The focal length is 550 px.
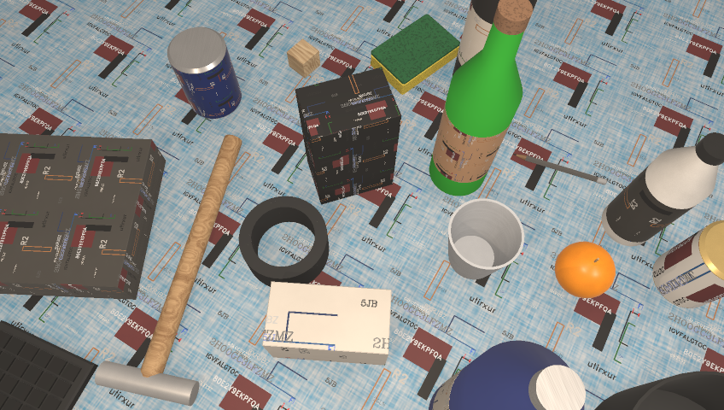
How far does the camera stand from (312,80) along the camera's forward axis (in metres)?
0.80

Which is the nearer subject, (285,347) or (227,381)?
(285,347)

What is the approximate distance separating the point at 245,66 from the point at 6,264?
40.6 cm

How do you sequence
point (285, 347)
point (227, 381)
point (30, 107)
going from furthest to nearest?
point (30, 107), point (227, 381), point (285, 347)

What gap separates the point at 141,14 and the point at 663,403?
89.4cm

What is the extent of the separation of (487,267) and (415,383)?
160mm

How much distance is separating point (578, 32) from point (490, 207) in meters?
0.38

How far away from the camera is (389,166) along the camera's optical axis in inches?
26.90

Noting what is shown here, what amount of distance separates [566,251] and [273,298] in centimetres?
34.6

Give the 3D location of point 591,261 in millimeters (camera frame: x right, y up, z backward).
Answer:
(263, -65, -626)

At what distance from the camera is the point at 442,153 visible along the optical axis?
2.162 ft

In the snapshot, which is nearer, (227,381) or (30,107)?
(227,381)

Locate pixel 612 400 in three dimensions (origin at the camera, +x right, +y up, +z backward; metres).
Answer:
(0.272, -0.212, -0.593)

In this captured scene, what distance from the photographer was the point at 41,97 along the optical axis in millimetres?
786

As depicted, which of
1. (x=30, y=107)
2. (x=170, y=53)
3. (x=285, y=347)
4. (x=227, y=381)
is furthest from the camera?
(x=30, y=107)

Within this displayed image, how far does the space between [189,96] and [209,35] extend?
8.7cm

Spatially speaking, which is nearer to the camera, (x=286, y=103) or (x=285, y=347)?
(x=285, y=347)

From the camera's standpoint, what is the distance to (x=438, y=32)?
80.1 centimetres

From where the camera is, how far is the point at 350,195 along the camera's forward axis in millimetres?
722

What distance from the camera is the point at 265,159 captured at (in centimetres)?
74.8

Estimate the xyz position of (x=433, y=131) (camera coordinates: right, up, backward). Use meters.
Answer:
(0.100, 0.104, -0.768)

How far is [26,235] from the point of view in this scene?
0.64 meters

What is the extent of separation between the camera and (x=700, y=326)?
0.66 meters
